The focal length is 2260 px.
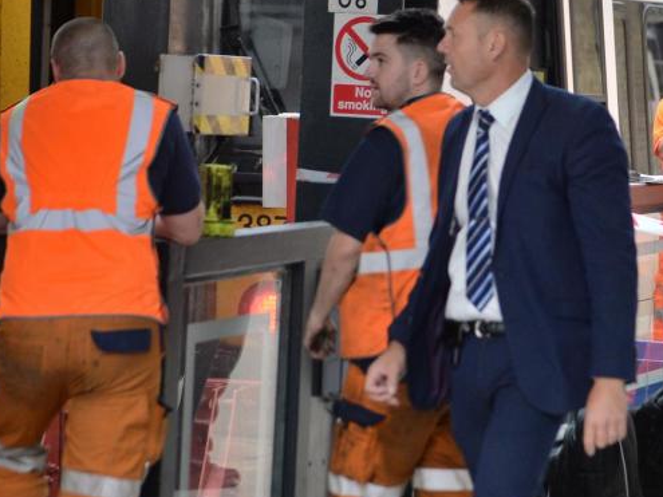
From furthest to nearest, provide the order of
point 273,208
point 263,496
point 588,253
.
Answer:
point 273,208
point 263,496
point 588,253

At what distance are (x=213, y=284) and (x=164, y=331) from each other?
38 cm

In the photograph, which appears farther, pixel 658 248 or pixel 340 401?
pixel 658 248

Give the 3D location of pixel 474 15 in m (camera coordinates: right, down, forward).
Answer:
(0.33, -0.54, 5.19)

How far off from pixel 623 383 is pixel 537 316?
0.25 m

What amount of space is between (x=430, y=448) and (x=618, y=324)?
90cm

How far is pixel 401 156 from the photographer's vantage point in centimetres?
562

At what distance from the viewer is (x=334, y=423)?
627cm

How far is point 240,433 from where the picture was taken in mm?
6241

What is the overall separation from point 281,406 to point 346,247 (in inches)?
35.0

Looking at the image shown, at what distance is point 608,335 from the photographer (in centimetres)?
500

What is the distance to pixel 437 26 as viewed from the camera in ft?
19.6

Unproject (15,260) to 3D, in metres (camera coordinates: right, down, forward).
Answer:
(-0.76, 0.03, 5.49)

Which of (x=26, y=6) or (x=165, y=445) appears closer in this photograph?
(x=165, y=445)

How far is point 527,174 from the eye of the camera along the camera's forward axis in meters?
5.10

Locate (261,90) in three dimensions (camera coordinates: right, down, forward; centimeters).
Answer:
(-29, -66, 943)

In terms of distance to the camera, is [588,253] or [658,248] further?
[658,248]

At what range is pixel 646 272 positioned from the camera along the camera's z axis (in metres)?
8.79

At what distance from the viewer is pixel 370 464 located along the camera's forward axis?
575 centimetres

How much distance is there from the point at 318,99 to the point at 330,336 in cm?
147

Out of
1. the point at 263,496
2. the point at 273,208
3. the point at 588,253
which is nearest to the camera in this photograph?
the point at 588,253

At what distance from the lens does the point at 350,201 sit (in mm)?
5569

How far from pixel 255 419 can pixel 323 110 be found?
1.17 m
